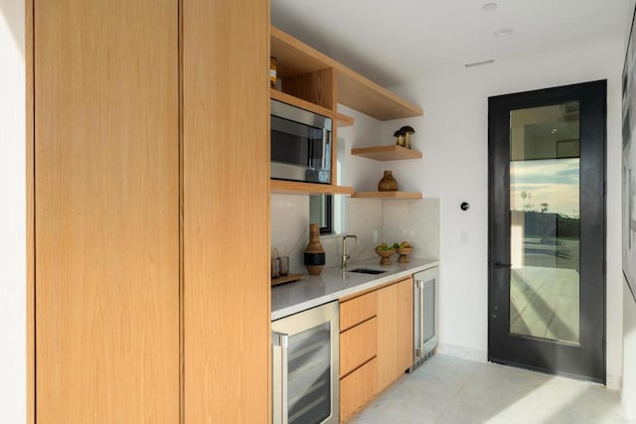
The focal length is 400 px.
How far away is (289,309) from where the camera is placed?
6.45ft

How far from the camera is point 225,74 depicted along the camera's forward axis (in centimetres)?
159

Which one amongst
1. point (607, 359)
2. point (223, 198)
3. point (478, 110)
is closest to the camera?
point (223, 198)

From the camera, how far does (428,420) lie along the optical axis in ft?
8.48

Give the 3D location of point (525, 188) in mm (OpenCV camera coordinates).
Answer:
(1767, -203, 3398)

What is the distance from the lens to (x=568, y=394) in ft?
9.59

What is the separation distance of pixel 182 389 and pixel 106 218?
26.0 inches

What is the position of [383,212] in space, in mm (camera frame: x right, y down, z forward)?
(680, 10, 4164)

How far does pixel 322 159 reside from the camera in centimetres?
253

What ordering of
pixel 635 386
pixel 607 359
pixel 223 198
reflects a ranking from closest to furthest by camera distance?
pixel 223 198 < pixel 635 386 < pixel 607 359

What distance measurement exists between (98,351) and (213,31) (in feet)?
3.91

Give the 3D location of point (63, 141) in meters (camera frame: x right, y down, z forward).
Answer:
(-0.70, -0.19, 1.09)

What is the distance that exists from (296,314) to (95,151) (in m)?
1.23

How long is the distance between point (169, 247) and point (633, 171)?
2.12 m

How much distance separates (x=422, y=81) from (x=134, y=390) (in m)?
3.58

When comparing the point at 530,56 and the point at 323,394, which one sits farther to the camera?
the point at 530,56

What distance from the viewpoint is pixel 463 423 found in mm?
2543

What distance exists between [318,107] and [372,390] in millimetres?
1920

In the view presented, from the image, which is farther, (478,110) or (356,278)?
(478,110)

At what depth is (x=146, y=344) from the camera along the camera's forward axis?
4.25 feet

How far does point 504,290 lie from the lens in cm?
349

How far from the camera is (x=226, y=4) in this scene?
160 centimetres

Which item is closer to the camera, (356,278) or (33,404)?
(33,404)
